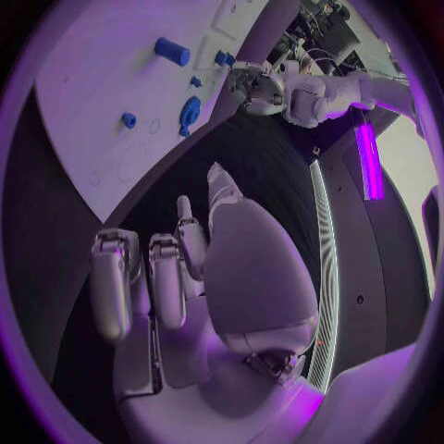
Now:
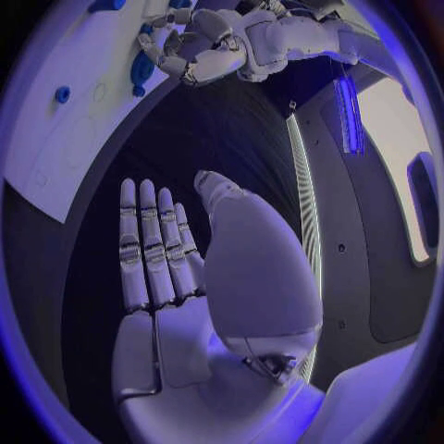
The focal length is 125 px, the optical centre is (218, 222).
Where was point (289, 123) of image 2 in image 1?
[313, 169]
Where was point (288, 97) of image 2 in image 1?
[311, 143]
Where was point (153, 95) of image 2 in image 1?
[193, 137]
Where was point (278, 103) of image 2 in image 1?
[302, 149]
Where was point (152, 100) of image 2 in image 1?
[192, 140]
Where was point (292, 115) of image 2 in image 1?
[315, 161]
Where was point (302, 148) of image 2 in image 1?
[325, 194]
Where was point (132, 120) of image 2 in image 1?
[175, 154]
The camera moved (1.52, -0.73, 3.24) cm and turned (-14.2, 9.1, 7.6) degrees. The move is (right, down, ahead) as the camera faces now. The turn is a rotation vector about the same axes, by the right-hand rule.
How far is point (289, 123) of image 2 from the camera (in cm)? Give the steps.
Same point in image 1: (313, 169)
Lens distortion: too large to triangulate
Depth ~ 225.6 cm
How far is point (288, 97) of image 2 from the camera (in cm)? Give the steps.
Same point in image 1: (311, 143)
Lens distortion: too large to triangulate
Depth ~ 209.0 cm
